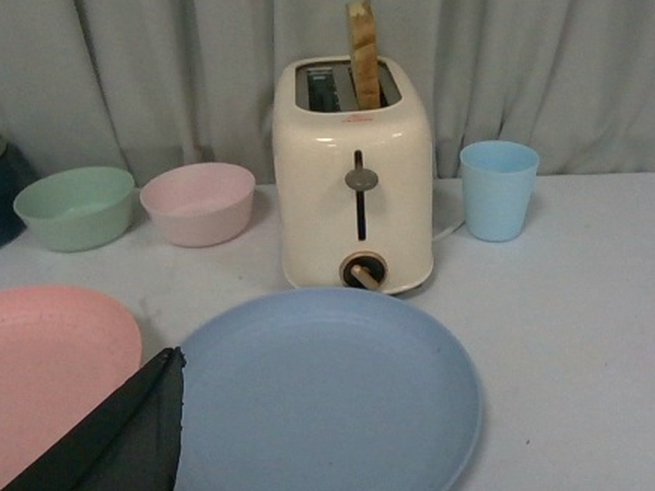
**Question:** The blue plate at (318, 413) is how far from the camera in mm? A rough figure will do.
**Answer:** 428 mm.

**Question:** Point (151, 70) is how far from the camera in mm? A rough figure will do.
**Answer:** 644 mm.

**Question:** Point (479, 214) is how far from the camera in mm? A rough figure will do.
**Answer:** 592 mm.

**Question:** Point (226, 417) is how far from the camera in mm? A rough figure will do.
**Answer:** 428 mm.

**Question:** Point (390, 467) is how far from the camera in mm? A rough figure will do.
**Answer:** 387 mm.

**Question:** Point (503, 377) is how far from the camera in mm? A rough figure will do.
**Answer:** 450 mm.

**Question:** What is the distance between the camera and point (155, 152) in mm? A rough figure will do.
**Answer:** 705 mm.

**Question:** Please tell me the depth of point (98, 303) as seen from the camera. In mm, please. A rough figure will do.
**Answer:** 513 mm.

